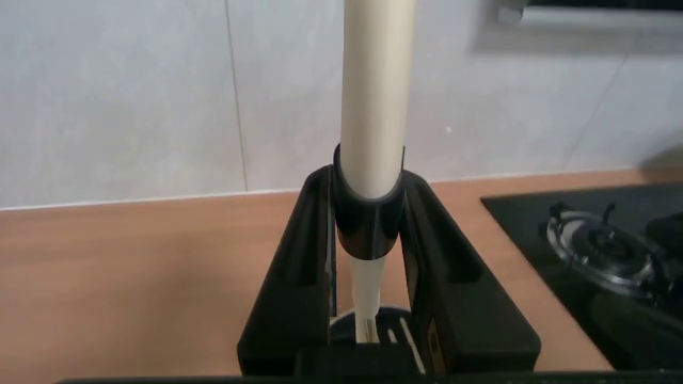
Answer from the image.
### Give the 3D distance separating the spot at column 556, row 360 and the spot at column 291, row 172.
21.3 in

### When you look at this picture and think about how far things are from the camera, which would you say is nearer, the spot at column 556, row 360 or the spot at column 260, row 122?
The spot at column 556, row 360

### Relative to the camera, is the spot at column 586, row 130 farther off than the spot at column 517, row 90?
Yes

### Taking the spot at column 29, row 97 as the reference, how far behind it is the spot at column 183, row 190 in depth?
6.6 in

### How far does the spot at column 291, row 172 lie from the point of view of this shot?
27.8 in

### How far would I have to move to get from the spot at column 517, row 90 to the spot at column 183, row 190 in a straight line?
27.8 in

